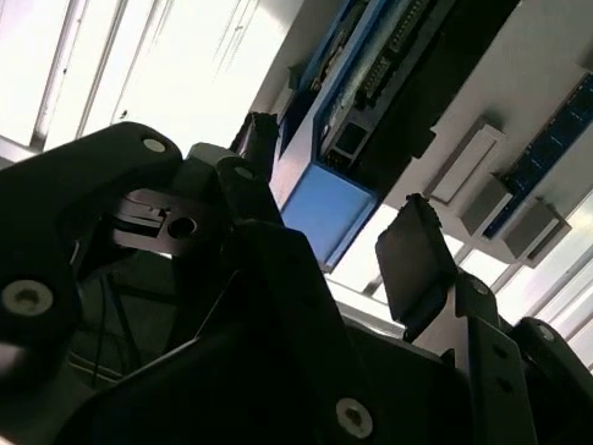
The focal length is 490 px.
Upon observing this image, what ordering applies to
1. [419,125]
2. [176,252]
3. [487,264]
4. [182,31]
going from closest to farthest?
[176,252], [419,125], [182,31], [487,264]

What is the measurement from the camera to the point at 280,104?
0.272m

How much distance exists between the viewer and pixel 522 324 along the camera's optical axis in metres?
0.114

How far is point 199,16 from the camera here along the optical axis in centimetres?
25.5

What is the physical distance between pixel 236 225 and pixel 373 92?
0.053 meters

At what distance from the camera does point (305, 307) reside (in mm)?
78

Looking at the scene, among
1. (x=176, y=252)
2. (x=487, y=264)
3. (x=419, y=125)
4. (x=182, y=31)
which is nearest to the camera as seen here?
(x=176, y=252)

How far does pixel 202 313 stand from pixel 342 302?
0.881 ft

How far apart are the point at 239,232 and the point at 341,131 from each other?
49 mm

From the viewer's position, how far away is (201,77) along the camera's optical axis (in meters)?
0.273

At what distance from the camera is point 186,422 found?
63mm

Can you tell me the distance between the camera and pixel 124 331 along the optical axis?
3.854 ft

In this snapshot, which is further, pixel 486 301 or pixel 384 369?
pixel 486 301

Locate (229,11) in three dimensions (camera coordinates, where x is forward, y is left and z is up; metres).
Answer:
(0.254, 0.036, 0.112)

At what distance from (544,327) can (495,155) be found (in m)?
0.180

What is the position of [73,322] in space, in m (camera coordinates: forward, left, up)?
(0.062, 0.028, -0.013)

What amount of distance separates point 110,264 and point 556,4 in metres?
0.254

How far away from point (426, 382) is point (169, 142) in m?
0.071

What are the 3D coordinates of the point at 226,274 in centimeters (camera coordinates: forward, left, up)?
(9.5, 1.3, -1.0)

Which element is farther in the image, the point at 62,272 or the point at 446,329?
the point at 446,329

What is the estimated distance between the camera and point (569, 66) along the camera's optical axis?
10.15 inches

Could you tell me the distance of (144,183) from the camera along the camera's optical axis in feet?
0.312

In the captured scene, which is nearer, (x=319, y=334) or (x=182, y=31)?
(x=319, y=334)
